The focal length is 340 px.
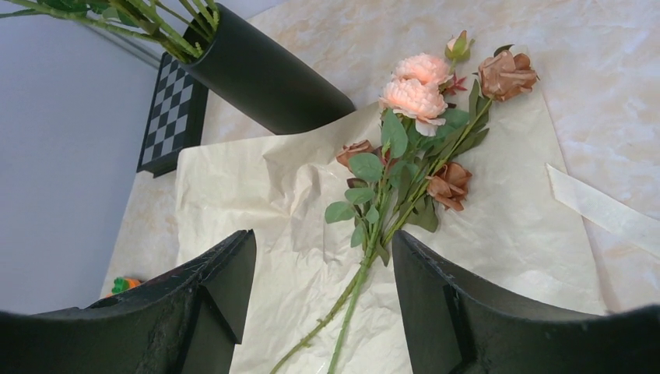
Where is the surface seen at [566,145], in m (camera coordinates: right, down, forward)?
(0.215, -0.040, 0.303)

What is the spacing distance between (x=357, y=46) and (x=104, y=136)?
0.65 meters

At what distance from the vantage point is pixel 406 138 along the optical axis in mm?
352

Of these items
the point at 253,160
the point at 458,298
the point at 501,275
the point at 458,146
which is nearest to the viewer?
the point at 458,298

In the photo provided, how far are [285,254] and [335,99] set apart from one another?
20.6cm

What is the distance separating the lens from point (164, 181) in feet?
2.30

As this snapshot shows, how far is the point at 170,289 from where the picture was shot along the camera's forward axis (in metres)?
0.08

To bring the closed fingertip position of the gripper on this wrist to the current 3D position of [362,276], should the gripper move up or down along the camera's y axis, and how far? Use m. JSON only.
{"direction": "down", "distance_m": 0.076}

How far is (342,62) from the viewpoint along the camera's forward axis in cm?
50.4

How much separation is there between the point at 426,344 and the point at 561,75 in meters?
0.34

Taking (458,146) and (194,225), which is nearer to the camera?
(458,146)

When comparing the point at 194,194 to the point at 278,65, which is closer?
the point at 278,65

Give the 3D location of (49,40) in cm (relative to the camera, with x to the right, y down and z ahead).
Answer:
(-59.9, -31.6, 71.0)

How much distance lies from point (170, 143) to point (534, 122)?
1.998 ft

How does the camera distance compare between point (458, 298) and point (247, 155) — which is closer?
point (458, 298)

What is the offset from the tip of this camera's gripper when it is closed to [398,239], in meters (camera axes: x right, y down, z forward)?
(0.032, 0.000, -0.011)

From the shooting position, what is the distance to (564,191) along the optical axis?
293 mm

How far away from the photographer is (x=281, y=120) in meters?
0.38

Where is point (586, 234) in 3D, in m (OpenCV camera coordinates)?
(0.212, 0.038, 0.275)

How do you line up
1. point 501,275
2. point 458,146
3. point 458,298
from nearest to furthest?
point 458,298 → point 501,275 → point 458,146

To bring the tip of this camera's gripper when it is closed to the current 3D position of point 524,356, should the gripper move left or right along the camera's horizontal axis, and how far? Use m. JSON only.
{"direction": "right", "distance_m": 0.034}

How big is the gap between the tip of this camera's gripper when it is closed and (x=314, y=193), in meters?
0.30

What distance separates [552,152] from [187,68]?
1.140 ft

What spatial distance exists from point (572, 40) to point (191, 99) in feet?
2.02

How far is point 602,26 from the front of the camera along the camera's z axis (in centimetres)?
31.5

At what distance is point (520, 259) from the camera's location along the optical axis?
297mm

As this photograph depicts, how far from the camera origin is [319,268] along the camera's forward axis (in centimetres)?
41.0
